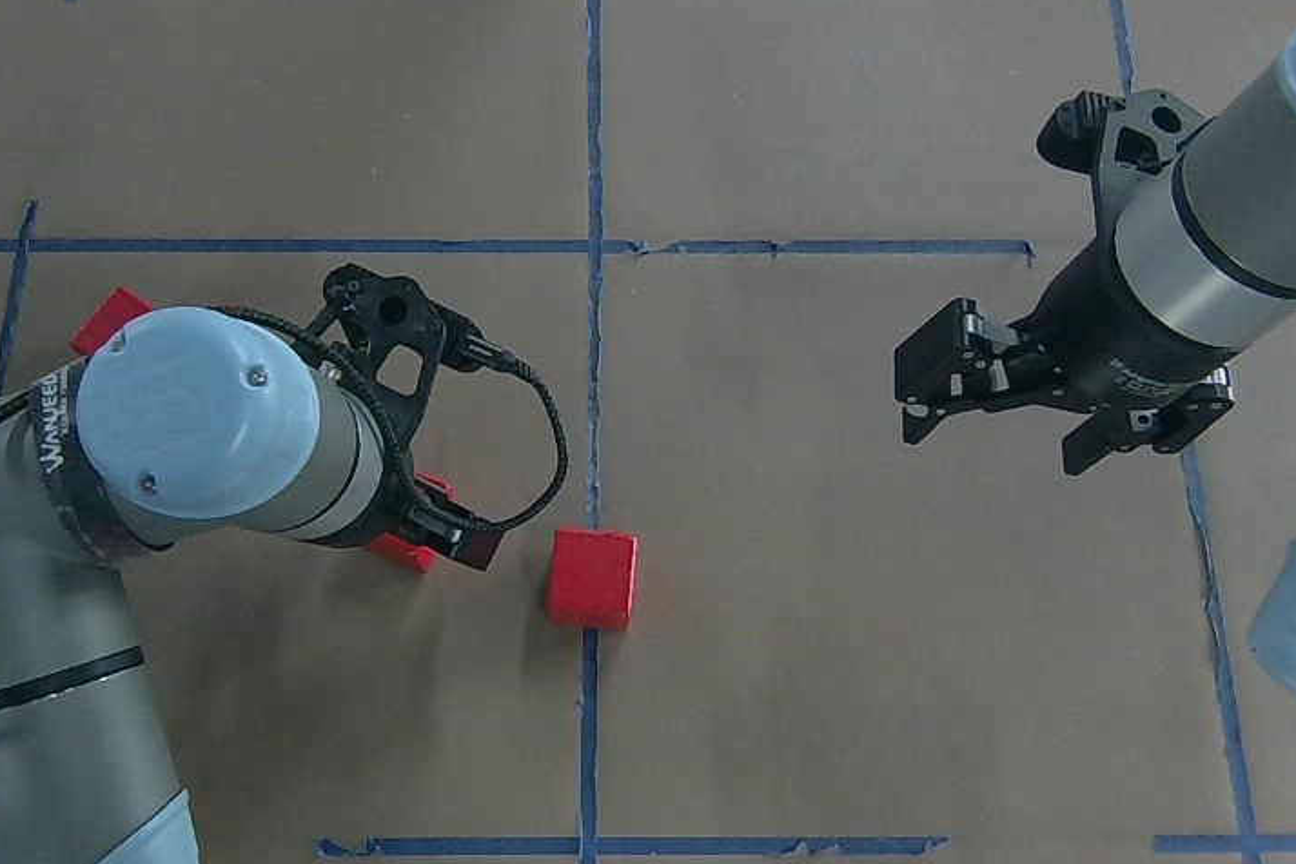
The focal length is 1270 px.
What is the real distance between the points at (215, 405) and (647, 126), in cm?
54.7
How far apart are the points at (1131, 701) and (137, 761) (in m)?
0.588
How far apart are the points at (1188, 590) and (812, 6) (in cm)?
50.3
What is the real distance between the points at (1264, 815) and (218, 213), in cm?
78.8
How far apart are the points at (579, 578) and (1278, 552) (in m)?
0.454
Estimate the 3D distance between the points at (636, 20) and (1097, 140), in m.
0.490
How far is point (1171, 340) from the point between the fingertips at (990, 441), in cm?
15.9
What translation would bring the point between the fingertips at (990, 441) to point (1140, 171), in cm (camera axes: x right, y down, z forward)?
2.7, -12.0, -12.9
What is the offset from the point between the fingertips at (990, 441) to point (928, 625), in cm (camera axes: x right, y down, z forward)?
-0.1, 12.0, 13.2
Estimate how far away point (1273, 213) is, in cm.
44.1
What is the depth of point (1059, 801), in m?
0.767
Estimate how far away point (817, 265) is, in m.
0.892
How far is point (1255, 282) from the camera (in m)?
0.465
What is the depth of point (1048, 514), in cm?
82.9
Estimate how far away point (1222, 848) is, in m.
0.759
